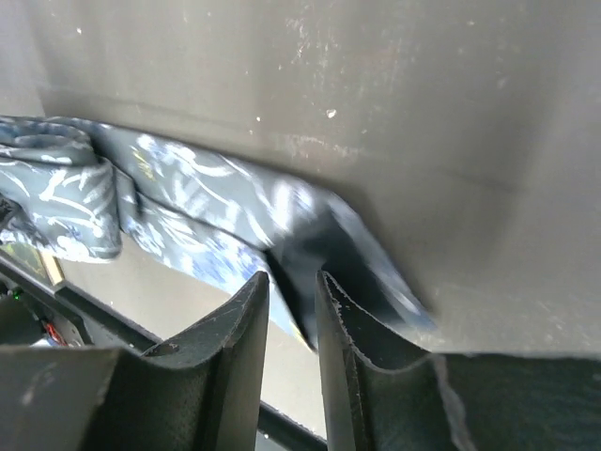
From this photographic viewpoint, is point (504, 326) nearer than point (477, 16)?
No

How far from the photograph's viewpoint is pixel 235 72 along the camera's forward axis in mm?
130

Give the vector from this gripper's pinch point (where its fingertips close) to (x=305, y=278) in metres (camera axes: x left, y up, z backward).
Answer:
(-0.006, -0.001, -0.005)

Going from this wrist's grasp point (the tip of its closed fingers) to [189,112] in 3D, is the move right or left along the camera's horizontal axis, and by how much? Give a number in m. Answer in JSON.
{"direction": "left", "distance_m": 0.042}

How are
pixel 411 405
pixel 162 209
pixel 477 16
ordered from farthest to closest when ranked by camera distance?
pixel 162 209 → pixel 477 16 → pixel 411 405

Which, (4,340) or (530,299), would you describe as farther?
(4,340)

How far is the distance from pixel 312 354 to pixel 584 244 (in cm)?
12.8

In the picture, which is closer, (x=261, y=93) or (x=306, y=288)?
(x=261, y=93)

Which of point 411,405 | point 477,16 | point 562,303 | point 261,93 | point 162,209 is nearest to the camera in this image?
point 411,405

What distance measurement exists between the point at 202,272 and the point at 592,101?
169 millimetres

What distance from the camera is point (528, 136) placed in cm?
9.1

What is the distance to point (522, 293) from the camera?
111 mm

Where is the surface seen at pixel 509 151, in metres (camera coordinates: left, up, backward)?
(-0.054, 0.020, -0.095)

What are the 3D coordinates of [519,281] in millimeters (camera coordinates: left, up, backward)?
(-66, -16, -110)

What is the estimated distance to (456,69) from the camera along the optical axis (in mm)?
93

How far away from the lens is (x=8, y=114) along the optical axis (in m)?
0.24

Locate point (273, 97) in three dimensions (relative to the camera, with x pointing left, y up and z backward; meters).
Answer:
(0.009, 0.045, -0.126)

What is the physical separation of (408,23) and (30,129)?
0.620ft

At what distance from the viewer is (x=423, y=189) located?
0.11 meters

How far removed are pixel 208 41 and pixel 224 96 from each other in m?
0.02

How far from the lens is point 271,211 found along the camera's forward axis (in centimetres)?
14.7

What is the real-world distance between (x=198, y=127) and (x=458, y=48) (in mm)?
102

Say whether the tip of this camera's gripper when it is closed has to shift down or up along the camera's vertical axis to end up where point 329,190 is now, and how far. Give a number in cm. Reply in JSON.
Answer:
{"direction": "up", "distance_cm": 3.4}

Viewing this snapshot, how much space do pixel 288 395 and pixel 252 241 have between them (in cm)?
11.0

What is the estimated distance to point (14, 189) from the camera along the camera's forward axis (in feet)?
0.59

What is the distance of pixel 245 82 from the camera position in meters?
0.13

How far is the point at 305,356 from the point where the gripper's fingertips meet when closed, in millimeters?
61
